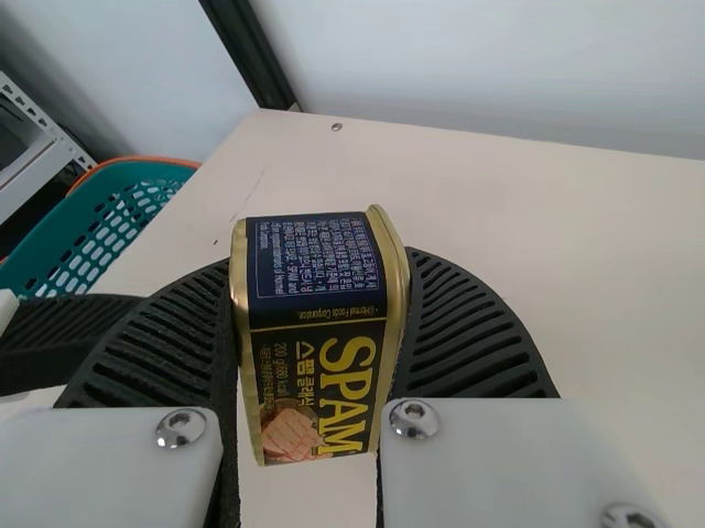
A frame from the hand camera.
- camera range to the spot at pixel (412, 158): 48.0 centimetres
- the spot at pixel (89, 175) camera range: 75.3 centimetres
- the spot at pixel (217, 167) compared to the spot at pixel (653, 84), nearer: The spot at pixel (653, 84)
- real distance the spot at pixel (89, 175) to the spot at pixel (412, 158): 59.6 centimetres
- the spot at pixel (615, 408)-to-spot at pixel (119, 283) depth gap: 23.2 centimetres
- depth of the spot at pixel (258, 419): 12.6 centimetres
